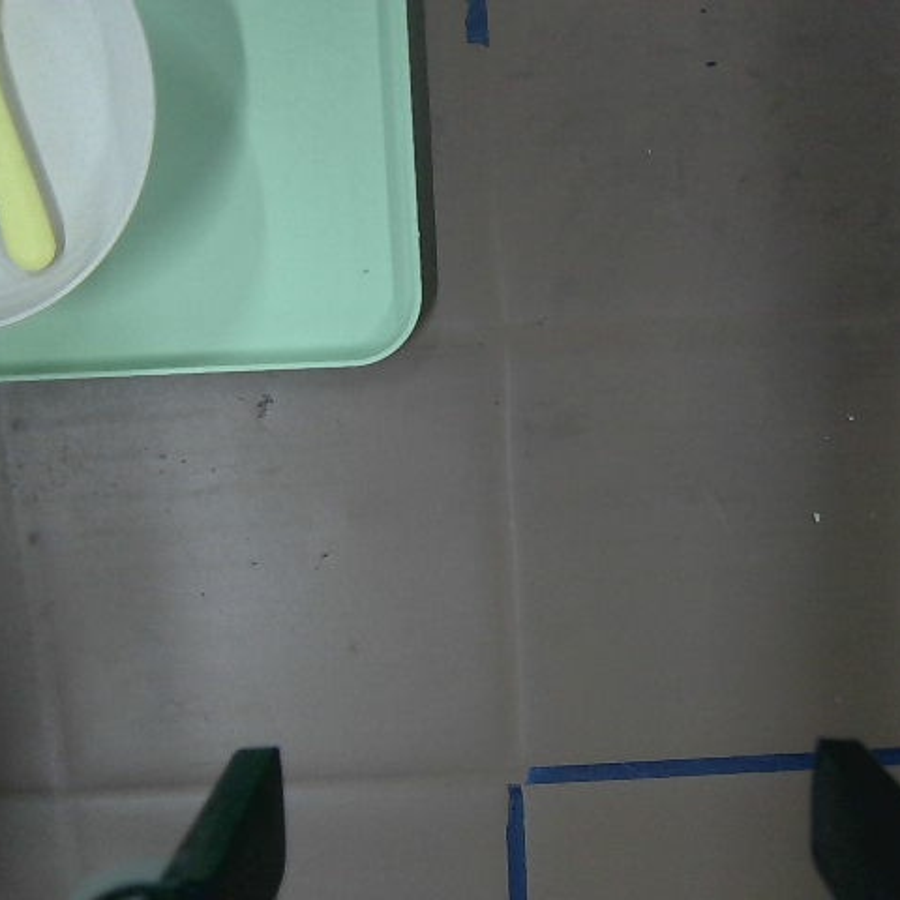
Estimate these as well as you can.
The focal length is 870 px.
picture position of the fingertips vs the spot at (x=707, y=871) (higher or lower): higher
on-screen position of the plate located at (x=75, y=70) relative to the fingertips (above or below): above
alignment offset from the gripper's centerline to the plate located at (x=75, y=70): left 201mm / up 209mm
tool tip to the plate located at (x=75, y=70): 391mm
